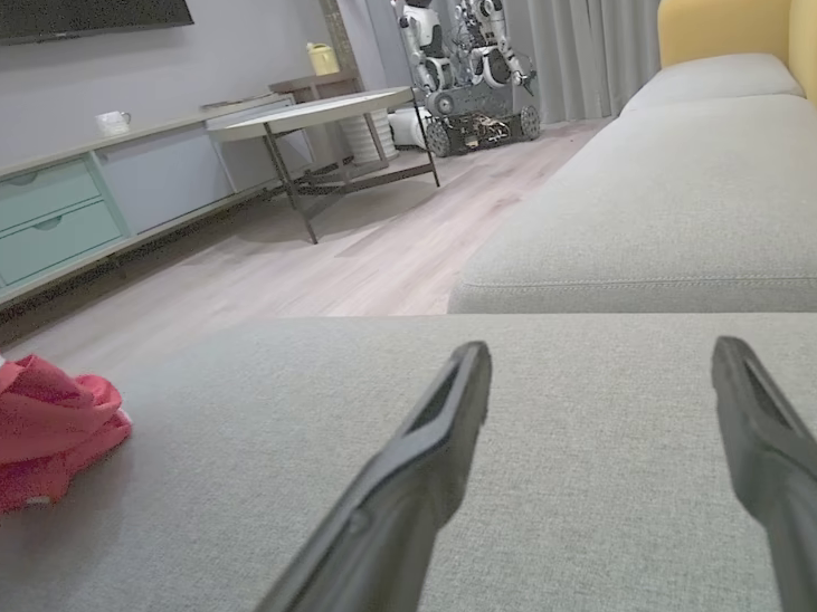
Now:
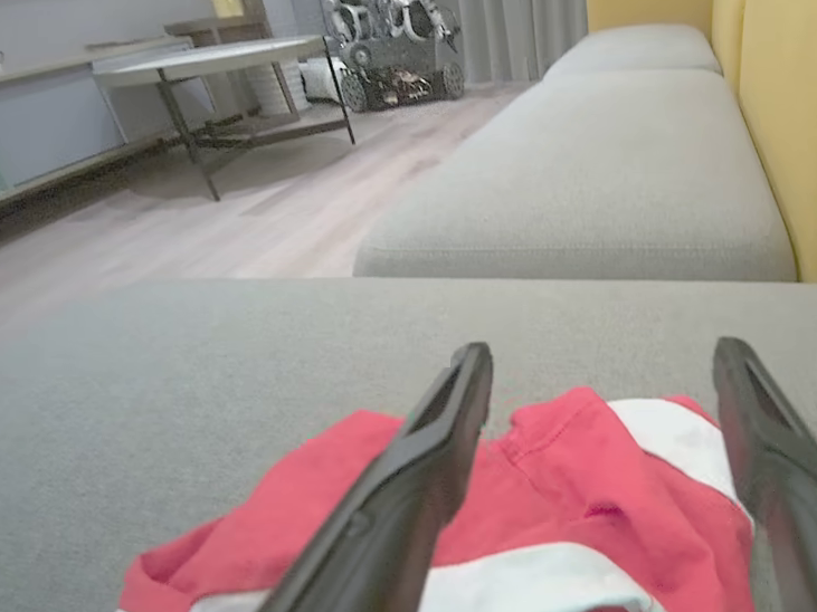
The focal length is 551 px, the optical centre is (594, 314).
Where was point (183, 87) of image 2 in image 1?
[286, 140]
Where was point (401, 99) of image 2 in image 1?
[482, 143]
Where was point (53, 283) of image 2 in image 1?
[169, 322]
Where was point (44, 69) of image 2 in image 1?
[165, 128]
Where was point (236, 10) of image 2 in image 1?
[332, 68]
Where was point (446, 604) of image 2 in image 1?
out of view
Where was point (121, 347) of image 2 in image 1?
[232, 386]
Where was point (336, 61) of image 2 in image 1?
[422, 110]
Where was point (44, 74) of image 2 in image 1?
[165, 132]
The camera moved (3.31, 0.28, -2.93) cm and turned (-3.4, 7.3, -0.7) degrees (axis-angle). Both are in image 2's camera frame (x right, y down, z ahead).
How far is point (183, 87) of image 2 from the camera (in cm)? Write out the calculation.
Same point in image 1: (286, 140)
Lens distortion: too large to triangulate
Depth ≈ 248.6 cm
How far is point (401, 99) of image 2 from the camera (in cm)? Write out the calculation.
Same point in image 1: (482, 143)
Lens distortion: small
Corrected for the turn = (482, 143) rotated by (3.4, -7.3, 0.7) degrees = (406, 98)
Parallax in x = 406 - 401 = 5 px, too small to triangulate
Depth ≈ 316.9 cm
